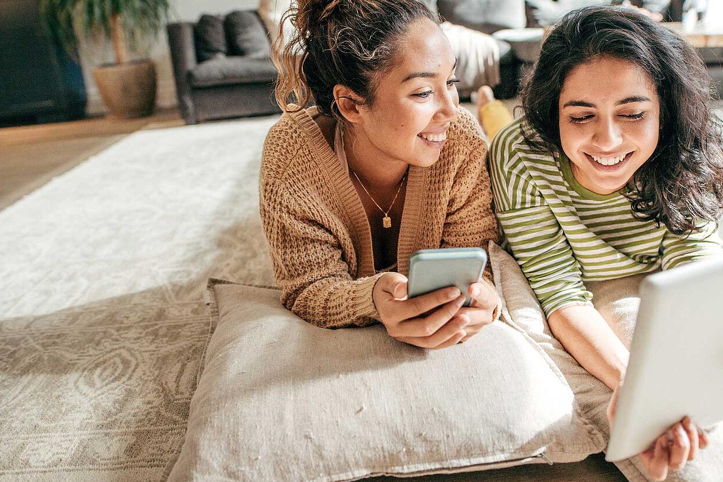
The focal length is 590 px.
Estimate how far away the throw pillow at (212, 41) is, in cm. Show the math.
Edges: (210, 14), (210, 59)
Actual size: about 35.1 cm
Size in the image = 59 - 14 = 45 px
Distance = focal length * actual size / size in the image = 590 * 35.1 / 45 = 460.2 cm
